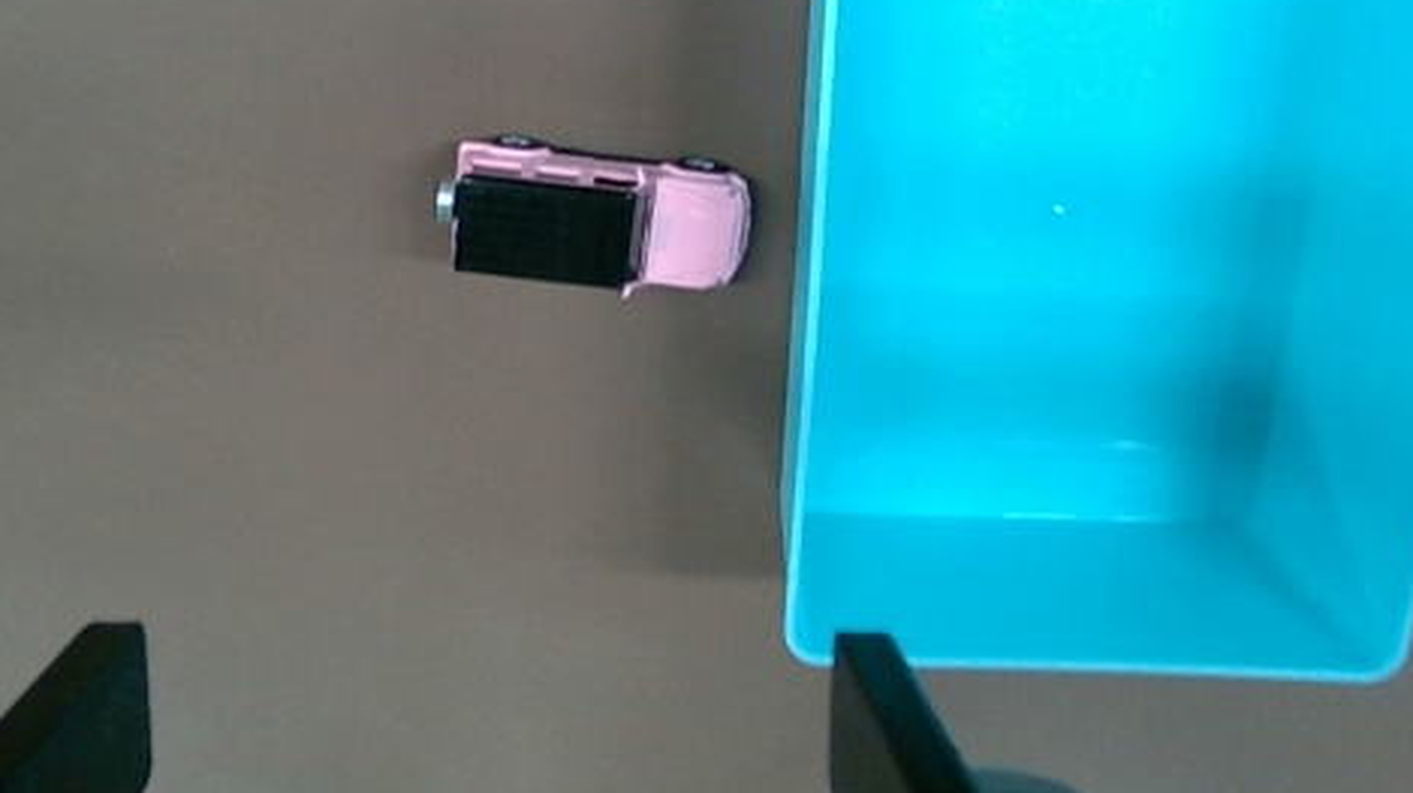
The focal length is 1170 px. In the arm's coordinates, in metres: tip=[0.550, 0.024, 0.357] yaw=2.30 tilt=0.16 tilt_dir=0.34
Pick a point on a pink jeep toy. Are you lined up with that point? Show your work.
Pink jeep toy: pixel (531, 209)
Going straight down, the gripper lands at: (588, 168)
Offset right in the image ~ -0.023 m
Offset up in the image ~ -0.015 m
Image right, in the arm's axes = (cos(yaw), sin(yaw)) = (cos(2.30), sin(2.30)) = (-0.666, 0.746)
Image up, in the arm's axes = (-sin(yaw), cos(yaw)) = (-0.746, -0.666)
Move = offset right * image right + offset up * image up = -0.023 * (-0.666, 0.746) + (-0.015) * (-0.746, -0.666) = (0.027, -0.007) m
Goal = tip + move = (0.550, 0.024) + (0.027, -0.007) = (0.577, 0.017) m
Distance to move = sqrt(0.027**2 + (-0.007)**2) = 0.028 m
Lined up (within 0.02 m)? 0.028 >= 0.02, so no
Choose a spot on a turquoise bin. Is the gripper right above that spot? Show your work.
Turquoise bin: pixel (1167, 88)
Going straight down, the gripper lands at: (588, 168)
Offset right in the image ~ 0.242 m
Offset up in the image ~ 0.026 m
Image right, in the arm's axes = (cos(yaw), sin(yaw)) = (cos(2.30), sin(2.30)) = (-0.666, 0.746)
Image up, in the arm's axes = (-sin(yaw), cos(yaw)) = (-0.746, -0.666)
Move = offset right * image right + offset up * image up = 0.242 * (-0.666, 0.746) + 0.026 * (-0.746, -0.666) = (-0.181, 0.163) m
Goal = tip + move = (0.550, 0.024) + (-0.181, 0.163) = (0.369, 0.187) m
Distance to move = sqrt((-0.181)**2 + 0.163**2) = 0.244 m
Lined up (within 0.02 m)? 0.244 >= 0.02, so no
